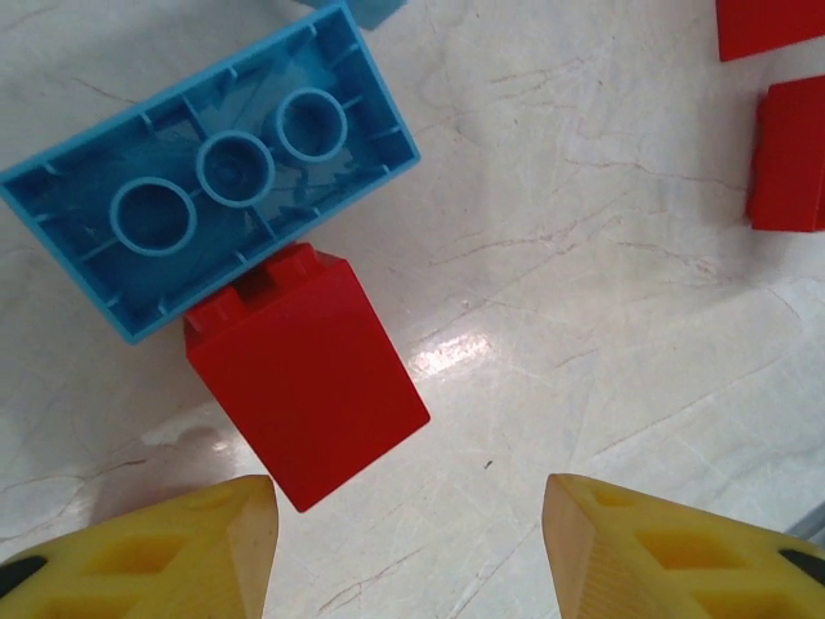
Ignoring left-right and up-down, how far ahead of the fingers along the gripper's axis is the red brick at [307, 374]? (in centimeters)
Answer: About 0.9cm
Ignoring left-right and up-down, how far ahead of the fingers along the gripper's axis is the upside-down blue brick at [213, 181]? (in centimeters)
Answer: About 2.2cm
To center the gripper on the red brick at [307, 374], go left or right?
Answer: Left
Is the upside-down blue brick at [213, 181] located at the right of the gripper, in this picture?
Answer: No
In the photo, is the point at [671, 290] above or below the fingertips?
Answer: Above
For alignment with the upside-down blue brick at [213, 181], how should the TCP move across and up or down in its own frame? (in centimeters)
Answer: 3.4cm left, then 5.4cm up
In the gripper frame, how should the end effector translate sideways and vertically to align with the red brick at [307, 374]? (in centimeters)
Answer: 1.8cm left, then 2.2cm up
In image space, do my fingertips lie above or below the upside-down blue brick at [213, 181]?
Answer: Below
